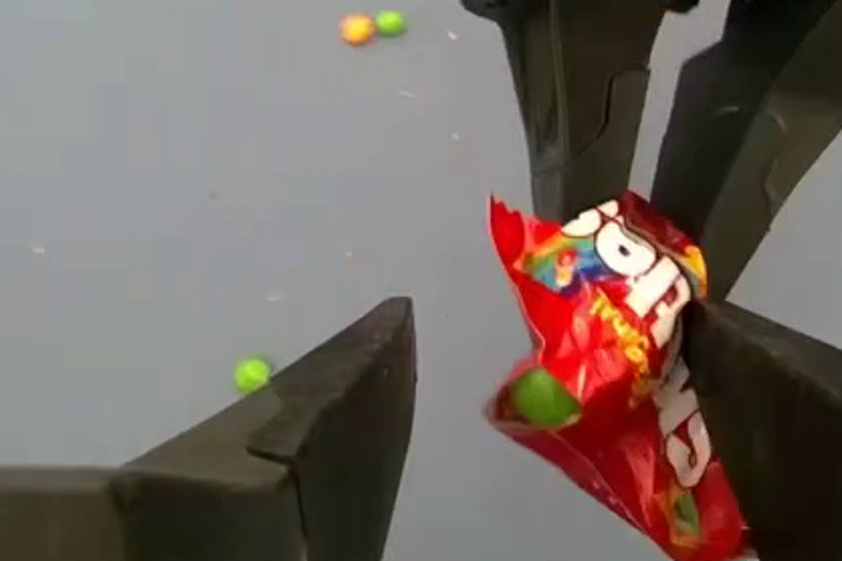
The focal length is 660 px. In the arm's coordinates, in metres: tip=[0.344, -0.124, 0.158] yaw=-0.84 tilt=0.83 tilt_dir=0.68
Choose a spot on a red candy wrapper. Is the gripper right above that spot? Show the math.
Red candy wrapper: at (594, 404)
Where the gripper would land: (546, 331)
Offset right in the image ≈ 0.005 m
Offset up in the image ≈ -0.014 m
Image right, in the arm's axes = (cos(yaw), sin(yaw)) = (cos(-0.84), sin(-0.84)) = (0.667, -0.745)
Image up, in the arm's axes = (-sin(yaw), cos(yaw)) = (0.745, 0.667)
Move = offset right × image right + offset up × image up = 0.005 × (0.667, -0.745) + (-0.014) × (0.745, 0.667) = (-0.007, -0.013) m
Target = tip + move = (0.344, -0.124) + (-0.007, -0.013) = (0.337, -0.137) m
Distance to move = √((-0.007)² + (-0.013)²) = 0.015 m
Lined up (within 0.02 m)? 0.015 < 0.02, so yes
